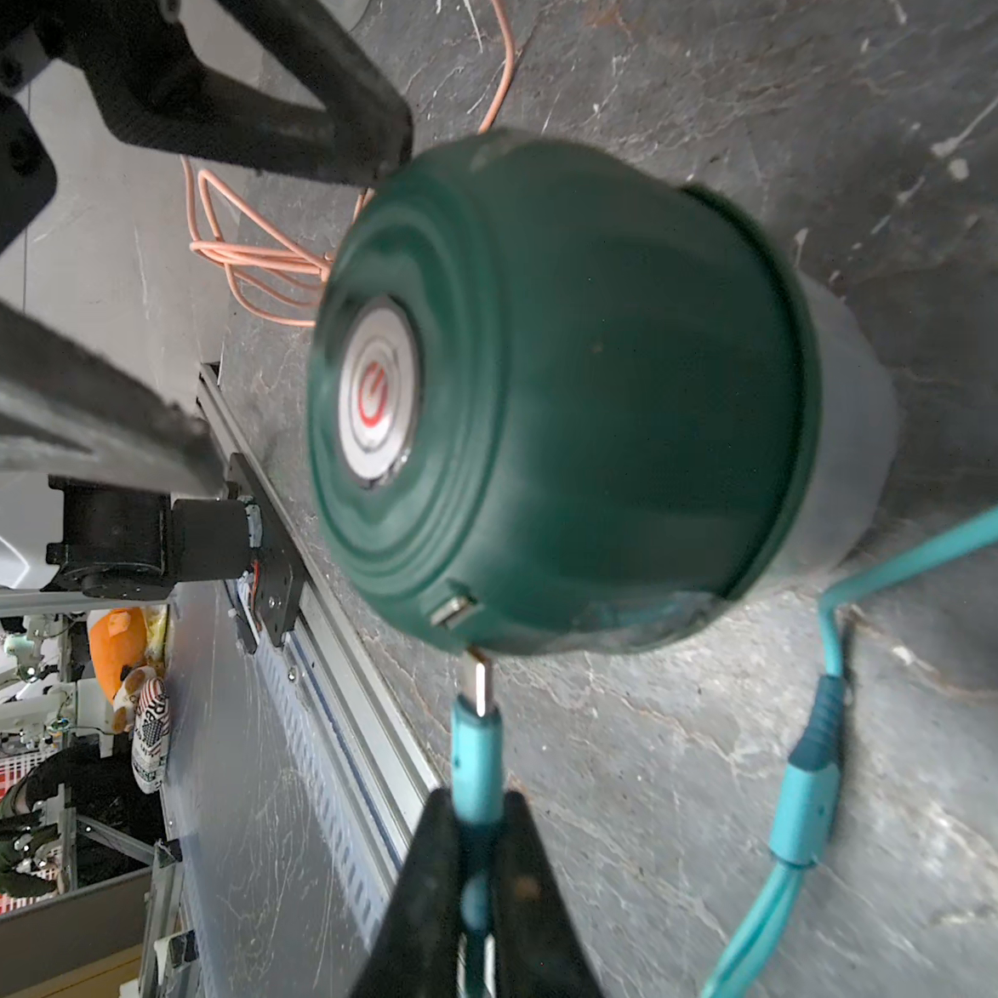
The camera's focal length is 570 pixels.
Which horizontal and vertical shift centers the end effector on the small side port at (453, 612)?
left: 5 millimetres / up: 38 millimetres
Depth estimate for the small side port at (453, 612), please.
around 79 millimetres
